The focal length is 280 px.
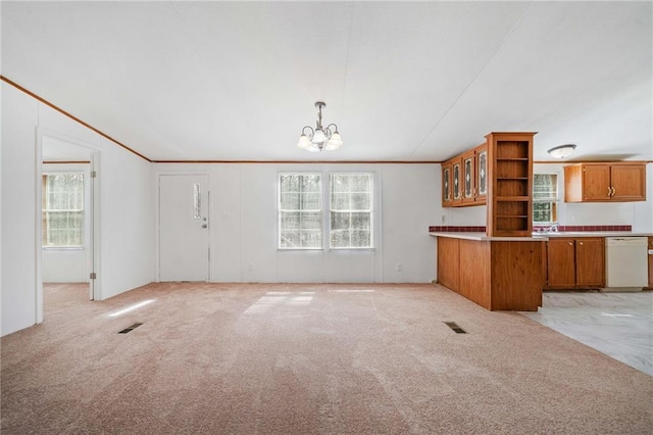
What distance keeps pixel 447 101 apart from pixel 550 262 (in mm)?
3566

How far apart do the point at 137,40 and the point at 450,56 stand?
242 cm

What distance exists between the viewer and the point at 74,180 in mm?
5551

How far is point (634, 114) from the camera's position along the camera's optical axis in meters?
3.53

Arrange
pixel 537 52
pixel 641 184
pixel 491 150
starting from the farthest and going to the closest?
pixel 641 184 → pixel 491 150 → pixel 537 52

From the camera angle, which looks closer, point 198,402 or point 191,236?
point 198,402

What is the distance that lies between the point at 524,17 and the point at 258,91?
2.23m

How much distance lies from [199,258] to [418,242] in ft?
14.0

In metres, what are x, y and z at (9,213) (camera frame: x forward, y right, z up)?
(2.78, -3.12, 0.04)

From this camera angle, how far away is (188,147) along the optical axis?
467 cm

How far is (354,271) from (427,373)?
3341 mm

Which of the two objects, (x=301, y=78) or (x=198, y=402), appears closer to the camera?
(x=198, y=402)

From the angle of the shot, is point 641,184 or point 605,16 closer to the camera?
point 605,16

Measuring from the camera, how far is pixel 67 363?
2273mm

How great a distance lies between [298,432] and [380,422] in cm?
46

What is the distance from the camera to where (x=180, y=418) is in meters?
1.64

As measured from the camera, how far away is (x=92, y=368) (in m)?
2.20

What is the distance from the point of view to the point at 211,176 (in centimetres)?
552

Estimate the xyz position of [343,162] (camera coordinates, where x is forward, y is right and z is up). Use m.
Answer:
(5.54, 0.33, 1.07)

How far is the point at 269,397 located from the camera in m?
1.83

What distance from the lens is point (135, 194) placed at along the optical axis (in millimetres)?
4957

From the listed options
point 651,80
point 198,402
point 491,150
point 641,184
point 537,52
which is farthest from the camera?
point 641,184

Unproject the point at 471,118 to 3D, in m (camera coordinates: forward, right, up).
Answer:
(3.46, 1.78, 1.20)
